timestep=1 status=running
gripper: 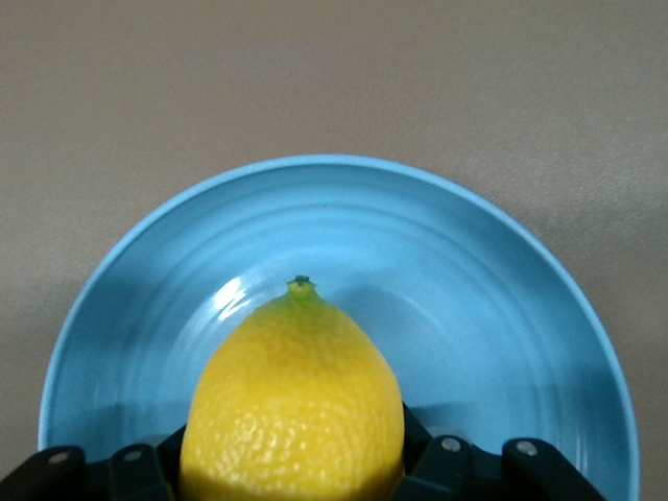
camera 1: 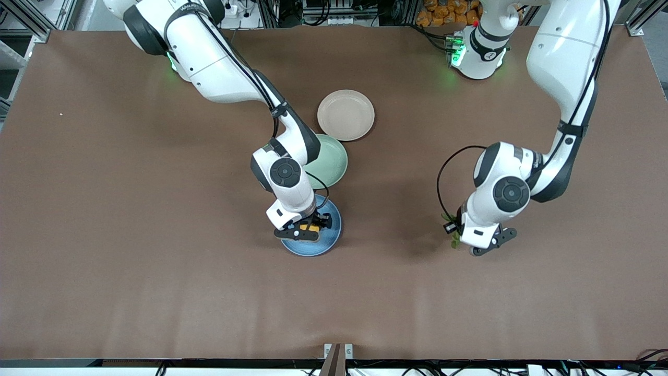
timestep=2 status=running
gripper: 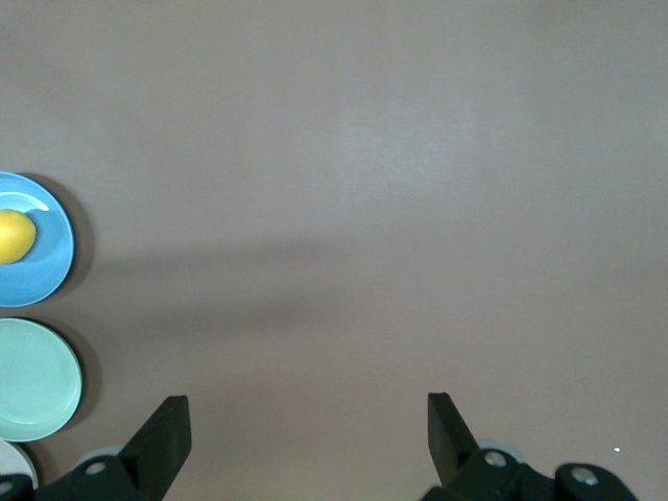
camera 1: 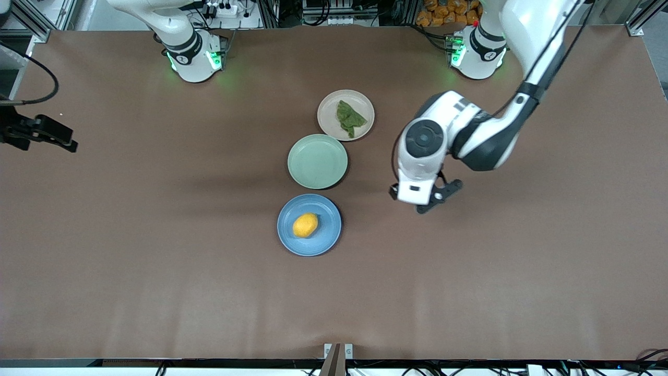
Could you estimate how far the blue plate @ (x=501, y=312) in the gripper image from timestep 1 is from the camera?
5.5 inches
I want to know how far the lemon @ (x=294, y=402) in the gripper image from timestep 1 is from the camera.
3.7 inches
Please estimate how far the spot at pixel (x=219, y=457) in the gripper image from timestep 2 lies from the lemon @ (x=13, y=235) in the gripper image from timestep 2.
17.7 inches
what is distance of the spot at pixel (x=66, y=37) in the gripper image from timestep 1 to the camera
6.7 inches
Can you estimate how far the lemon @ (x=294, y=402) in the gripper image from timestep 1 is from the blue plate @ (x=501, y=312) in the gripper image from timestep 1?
3.2 inches
